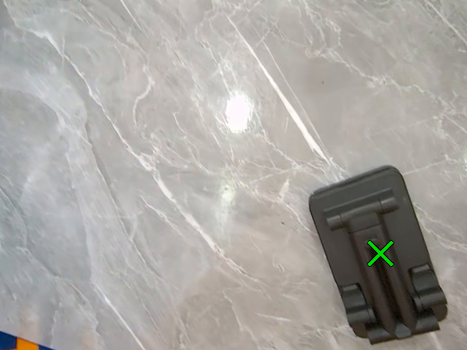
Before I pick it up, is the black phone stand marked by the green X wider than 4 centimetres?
yes
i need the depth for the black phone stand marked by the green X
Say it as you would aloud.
twenty-three centimetres
